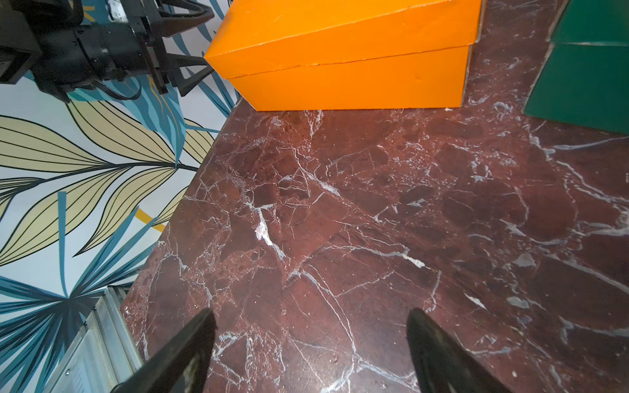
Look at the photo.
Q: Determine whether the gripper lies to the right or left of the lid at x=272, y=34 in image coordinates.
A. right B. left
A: A. right
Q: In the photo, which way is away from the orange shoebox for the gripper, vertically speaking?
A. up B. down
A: B. down
